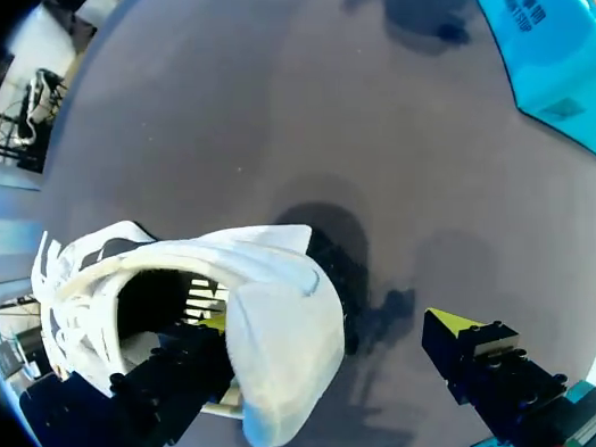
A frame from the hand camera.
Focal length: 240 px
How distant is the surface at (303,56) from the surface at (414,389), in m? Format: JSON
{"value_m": 0.298}
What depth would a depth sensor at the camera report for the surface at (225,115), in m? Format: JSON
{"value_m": 0.169}
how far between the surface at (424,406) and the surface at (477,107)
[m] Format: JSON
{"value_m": 0.281}
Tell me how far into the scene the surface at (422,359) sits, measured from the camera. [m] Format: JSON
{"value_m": 0.151}
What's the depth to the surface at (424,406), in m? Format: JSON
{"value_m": 0.149}
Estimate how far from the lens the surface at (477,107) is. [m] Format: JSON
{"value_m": 0.149}
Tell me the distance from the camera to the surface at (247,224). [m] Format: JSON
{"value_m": 0.166}
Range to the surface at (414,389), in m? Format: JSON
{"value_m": 0.151}
